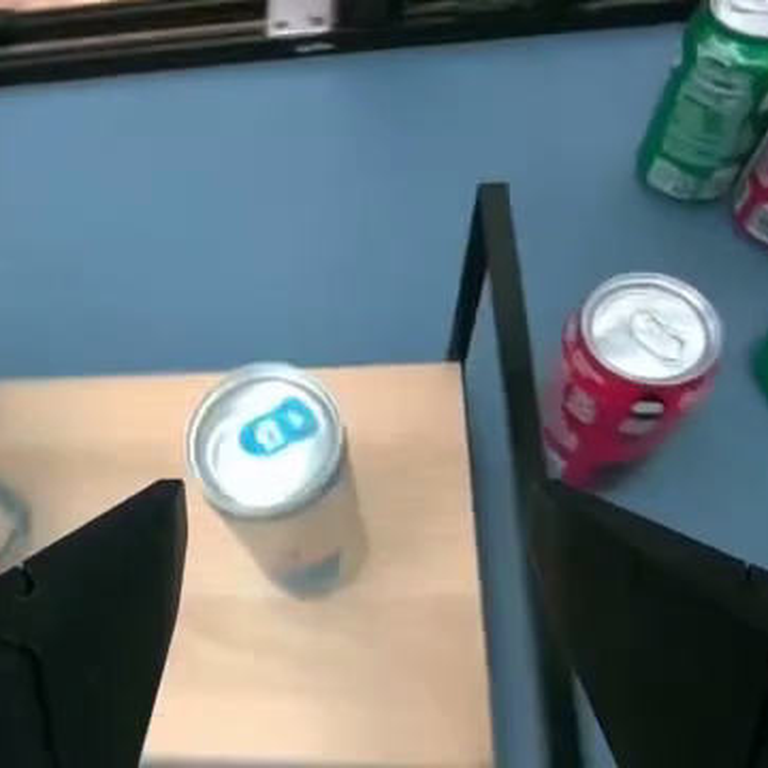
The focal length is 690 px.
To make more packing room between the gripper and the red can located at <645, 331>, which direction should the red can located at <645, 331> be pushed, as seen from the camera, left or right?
right
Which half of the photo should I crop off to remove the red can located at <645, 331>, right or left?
right
